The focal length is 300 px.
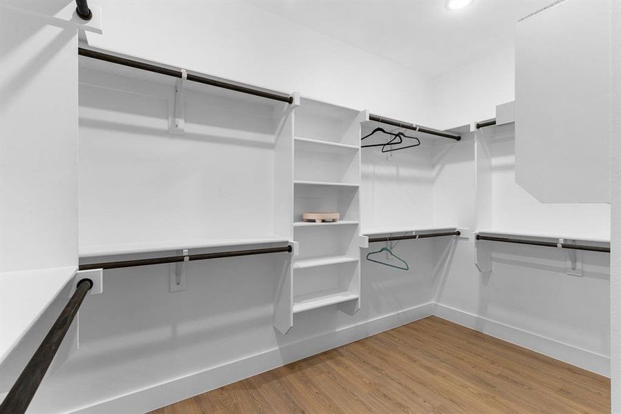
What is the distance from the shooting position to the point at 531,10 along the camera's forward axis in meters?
2.25

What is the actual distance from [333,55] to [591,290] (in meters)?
2.87

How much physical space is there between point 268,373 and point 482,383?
154 cm

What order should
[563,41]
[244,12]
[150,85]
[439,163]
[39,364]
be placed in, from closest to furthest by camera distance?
[39,364], [563,41], [150,85], [244,12], [439,163]

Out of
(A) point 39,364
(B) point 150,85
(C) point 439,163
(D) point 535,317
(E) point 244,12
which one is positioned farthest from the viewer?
(C) point 439,163

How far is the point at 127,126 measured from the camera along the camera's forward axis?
1778mm

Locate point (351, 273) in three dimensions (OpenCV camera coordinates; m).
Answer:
(0.34, 0.56, 2.46)

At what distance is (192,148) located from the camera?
1978 mm

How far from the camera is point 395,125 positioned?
8.67 feet

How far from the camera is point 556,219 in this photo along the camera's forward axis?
8.22ft

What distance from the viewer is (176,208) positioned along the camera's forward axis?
1919mm

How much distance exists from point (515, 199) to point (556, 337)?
122 centimetres

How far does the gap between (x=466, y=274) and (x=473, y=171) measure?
107cm

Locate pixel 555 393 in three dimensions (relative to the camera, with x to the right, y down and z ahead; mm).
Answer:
(1651, 1260, 1991)

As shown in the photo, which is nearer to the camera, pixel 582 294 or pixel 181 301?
pixel 181 301

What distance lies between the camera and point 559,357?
2443mm

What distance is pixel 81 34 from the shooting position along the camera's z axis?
1.34 metres

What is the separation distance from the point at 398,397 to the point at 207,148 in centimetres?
210

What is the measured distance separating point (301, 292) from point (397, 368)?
3.06 feet

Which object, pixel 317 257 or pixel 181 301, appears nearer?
pixel 181 301

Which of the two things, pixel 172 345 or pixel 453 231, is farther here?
pixel 453 231

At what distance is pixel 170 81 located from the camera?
1.80 metres

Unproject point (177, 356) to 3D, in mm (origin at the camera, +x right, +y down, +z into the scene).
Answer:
(-865, 973, 1921)
